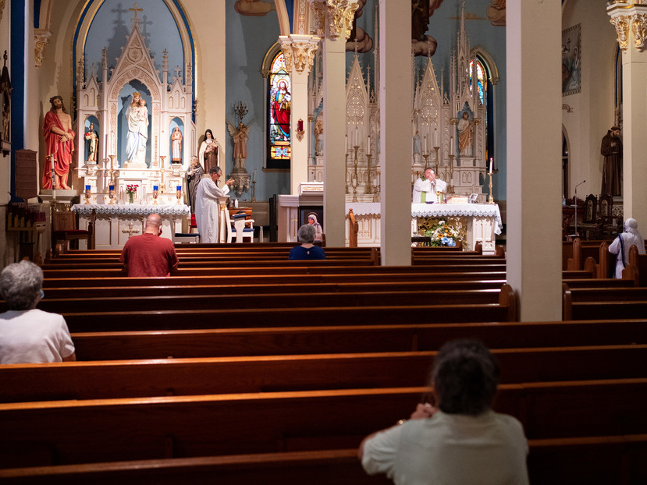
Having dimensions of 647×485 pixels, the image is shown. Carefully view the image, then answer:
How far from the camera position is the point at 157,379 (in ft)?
10.2

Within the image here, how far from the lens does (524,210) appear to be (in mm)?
4732

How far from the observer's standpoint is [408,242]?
851 centimetres

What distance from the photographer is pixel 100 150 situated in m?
17.2

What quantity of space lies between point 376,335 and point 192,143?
14253 mm

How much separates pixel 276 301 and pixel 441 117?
1498cm

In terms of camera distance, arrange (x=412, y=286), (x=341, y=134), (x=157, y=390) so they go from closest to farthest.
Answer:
(x=157, y=390) < (x=412, y=286) < (x=341, y=134)

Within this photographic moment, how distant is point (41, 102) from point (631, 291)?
14.3 metres

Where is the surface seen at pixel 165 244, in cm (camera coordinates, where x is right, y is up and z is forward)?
(-148, -2, 702)

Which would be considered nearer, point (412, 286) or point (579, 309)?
point (579, 309)

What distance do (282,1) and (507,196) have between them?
12.9m

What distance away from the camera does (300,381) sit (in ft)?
10.3

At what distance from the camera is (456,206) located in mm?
15530

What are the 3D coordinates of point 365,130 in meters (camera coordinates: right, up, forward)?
(1.07, 2.84, 18.66)

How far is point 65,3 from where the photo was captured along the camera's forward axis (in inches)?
675

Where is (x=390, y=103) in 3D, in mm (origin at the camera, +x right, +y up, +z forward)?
(781, 1620, 8540)

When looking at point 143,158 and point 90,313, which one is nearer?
point 90,313

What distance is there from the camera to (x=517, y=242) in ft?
15.8

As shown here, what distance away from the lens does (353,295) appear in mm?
5187

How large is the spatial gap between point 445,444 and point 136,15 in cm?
1695

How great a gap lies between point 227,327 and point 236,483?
83.4 inches

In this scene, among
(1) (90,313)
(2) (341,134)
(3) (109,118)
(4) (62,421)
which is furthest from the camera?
(3) (109,118)

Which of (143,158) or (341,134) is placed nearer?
(341,134)
